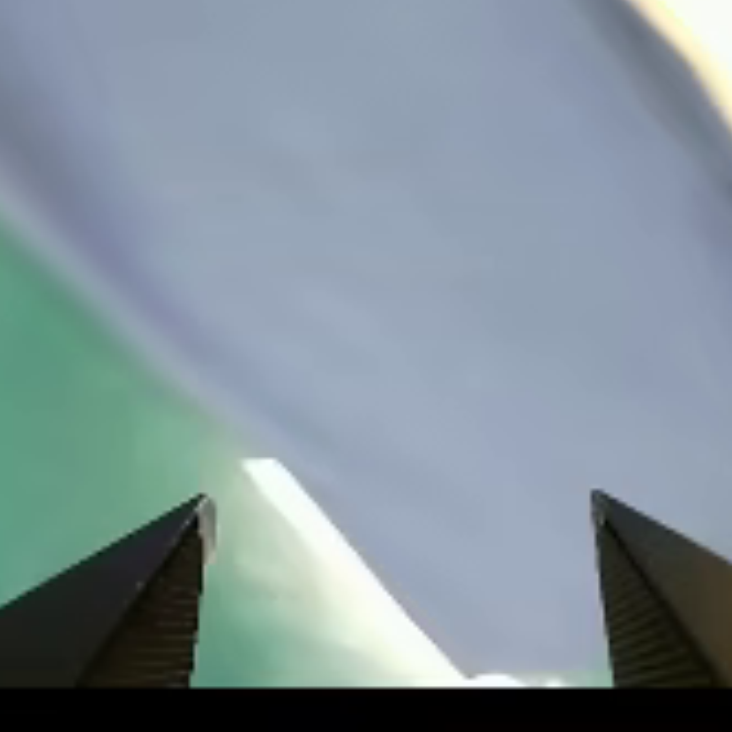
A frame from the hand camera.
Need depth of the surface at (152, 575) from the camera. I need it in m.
0.136 m

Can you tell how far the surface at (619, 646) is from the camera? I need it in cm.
15.9 cm

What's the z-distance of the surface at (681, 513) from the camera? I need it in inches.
14.8 in

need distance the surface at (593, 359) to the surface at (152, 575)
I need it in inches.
10.6 in

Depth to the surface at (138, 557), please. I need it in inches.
5.5 in

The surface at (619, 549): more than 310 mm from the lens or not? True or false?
false

